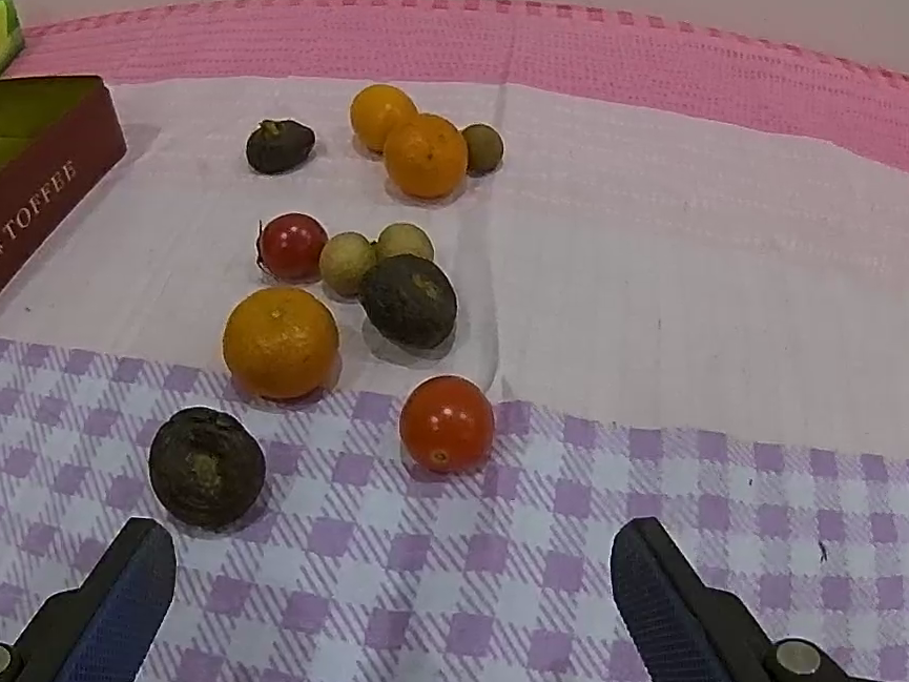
1. If a spotlight sweeping sideways lit the dark fruit at pixel <202, 460> first and then the red tomato at pixel <448, 427>, which way was it moving, left or right?
right
2. If a caption for this image read 'the dark fruit at pixel <202, 460> is on the right, the red tomato at pixel <448, 427> is on the left', would the caption contain an error?
yes
3. If a curtain were drawn across the photo starting from the right edge, would the small oval orange fruit at pixel <279, 332> be hidden before the centre is?
no
